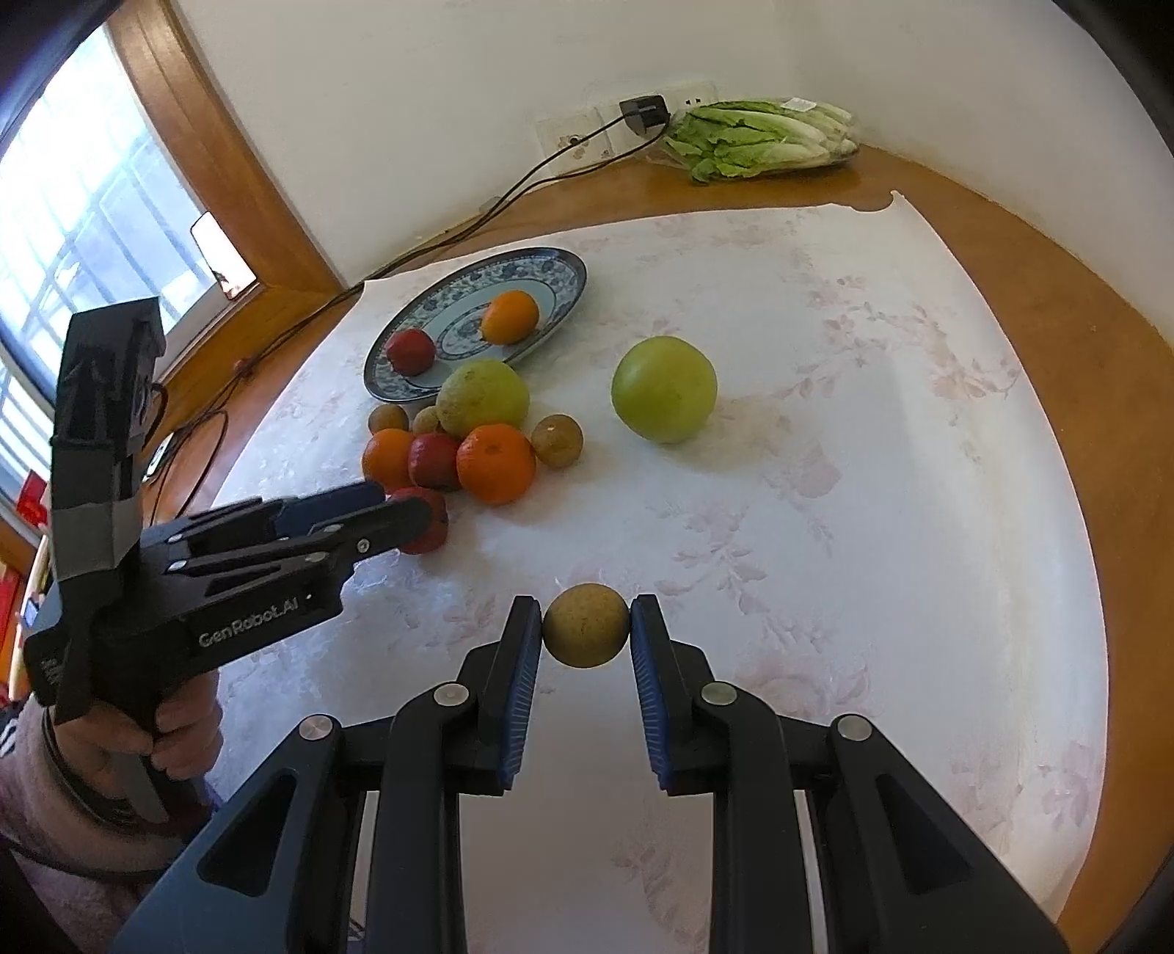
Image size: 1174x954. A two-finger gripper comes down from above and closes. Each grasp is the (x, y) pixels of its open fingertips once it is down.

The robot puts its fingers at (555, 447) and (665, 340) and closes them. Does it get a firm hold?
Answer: No

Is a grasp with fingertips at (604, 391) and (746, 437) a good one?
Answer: Yes

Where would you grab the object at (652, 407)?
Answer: [[596, 429], [740, 395]]

